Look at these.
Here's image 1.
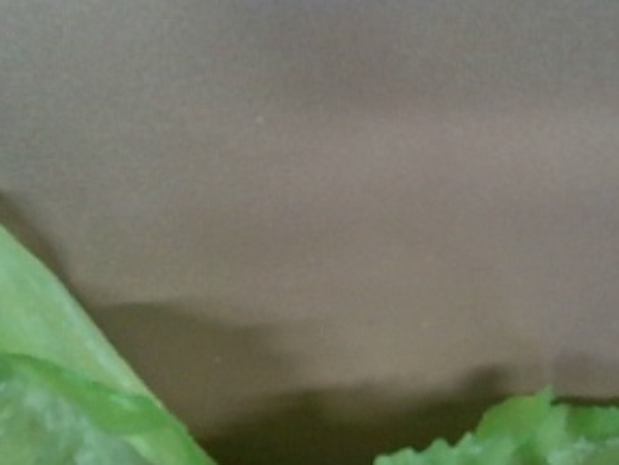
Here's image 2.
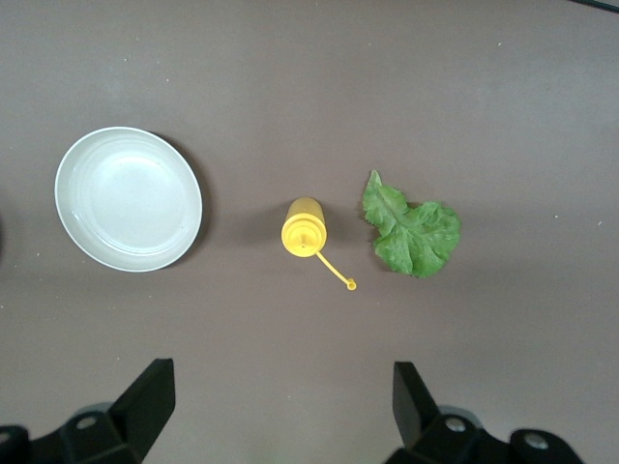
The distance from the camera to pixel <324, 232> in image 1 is 14 cm.
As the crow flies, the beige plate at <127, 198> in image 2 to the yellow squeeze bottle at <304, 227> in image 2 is 29 cm.
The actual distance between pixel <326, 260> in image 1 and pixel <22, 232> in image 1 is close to 5 cm.
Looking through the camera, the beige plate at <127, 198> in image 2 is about 52 cm away.
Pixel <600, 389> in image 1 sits 15 cm from the camera.
